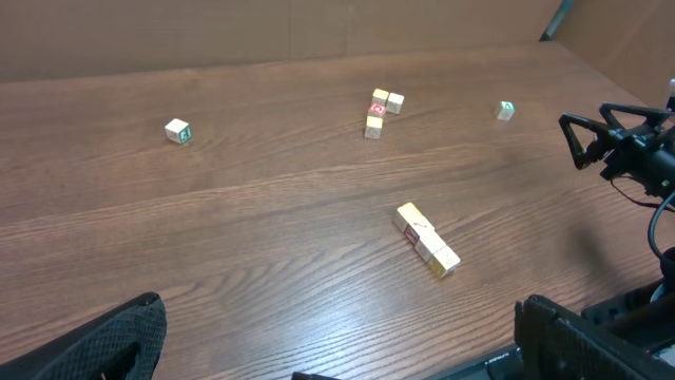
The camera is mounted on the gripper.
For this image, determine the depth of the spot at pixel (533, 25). 1.018 m.
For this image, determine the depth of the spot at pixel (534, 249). 0.563 m.
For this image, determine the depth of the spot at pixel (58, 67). 0.701 m.
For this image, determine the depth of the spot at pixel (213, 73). 0.767 m.
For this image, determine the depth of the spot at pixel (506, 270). 0.531 m.
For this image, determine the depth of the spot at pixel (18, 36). 0.644 m.
